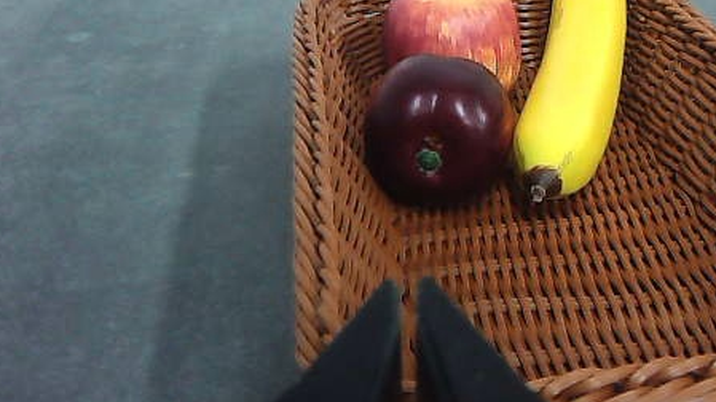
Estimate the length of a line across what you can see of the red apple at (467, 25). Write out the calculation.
Real size ≈ 6.6 cm
Endpoints: (388, 9), (519, 37)
Size in pixels = √((519 − 388)² + (37 − 9)²) = 134 px
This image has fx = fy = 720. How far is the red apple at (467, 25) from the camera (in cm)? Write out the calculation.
Depth = focal length × real size / size in pixels = 720 × 6.6 / 134 = 35.5 cm
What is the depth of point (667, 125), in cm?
33.9
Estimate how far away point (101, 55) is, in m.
0.482
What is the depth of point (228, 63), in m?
0.465
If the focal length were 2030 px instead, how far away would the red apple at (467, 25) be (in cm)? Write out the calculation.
Depth = focal length × real size / size in pixels = 2030 × 6.6 / 134 = 100.0 cm
